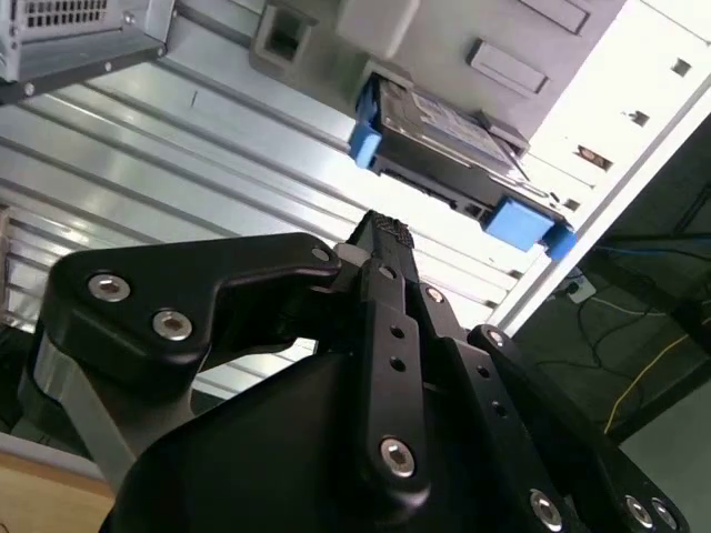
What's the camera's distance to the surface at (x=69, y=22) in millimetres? 221
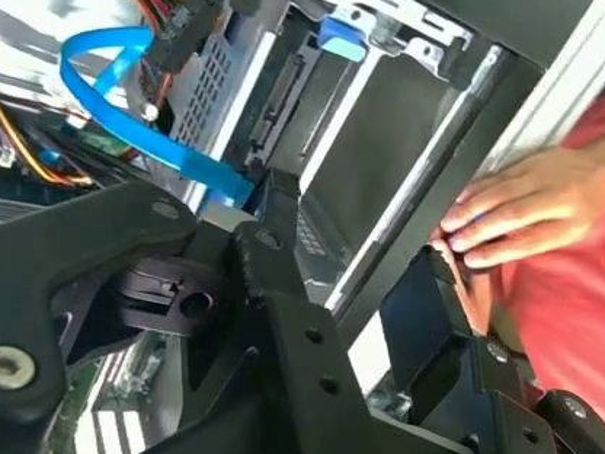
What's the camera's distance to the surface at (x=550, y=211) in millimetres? 491
